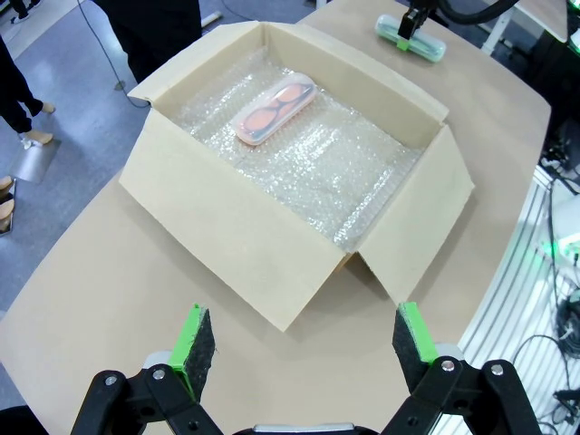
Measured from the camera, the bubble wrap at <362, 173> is 50.1 centimeters away.
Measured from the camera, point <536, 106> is 60.1 centimeters away.
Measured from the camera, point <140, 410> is 8.4 centimeters away.
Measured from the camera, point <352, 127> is 53.3 centimeters away.
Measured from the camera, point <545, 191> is 68.2 centimeters away.
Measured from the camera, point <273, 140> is 51.9 centimeters away.
